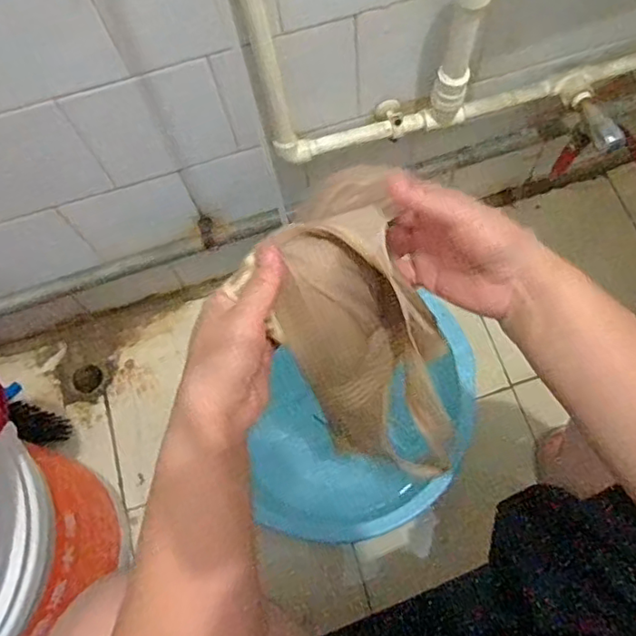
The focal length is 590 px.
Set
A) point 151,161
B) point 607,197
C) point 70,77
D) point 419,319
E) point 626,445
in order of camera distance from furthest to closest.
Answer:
1. point 607,197
2. point 151,161
3. point 70,77
4. point 419,319
5. point 626,445

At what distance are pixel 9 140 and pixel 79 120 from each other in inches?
3.09

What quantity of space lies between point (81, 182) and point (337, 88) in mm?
315

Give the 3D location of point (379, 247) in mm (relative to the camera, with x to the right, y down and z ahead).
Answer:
(41, -47, 385)

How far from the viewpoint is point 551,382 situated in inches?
14.87

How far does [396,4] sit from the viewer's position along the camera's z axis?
58.6cm

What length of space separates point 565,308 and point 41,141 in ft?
1.792

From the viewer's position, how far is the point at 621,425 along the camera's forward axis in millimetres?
351

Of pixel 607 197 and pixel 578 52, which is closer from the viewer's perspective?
pixel 578 52

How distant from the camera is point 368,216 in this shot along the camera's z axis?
1.277ft

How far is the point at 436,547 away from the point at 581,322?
0.555 metres

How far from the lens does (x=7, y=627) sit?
1.792ft

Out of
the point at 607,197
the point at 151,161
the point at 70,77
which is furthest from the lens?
the point at 607,197

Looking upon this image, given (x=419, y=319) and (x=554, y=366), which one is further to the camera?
(x=419, y=319)

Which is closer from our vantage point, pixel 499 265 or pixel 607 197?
pixel 499 265

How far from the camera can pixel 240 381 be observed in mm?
365

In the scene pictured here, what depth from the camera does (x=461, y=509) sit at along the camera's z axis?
0.823 meters

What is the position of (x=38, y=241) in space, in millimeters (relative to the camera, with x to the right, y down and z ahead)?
(-350, -96, 754)

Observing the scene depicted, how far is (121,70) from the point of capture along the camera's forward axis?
558 millimetres

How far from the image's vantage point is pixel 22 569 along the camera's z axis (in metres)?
0.546

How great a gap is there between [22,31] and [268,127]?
0.803 ft

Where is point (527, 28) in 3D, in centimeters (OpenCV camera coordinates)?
(24.3, -33.5, 66.9)

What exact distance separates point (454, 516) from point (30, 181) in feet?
2.258
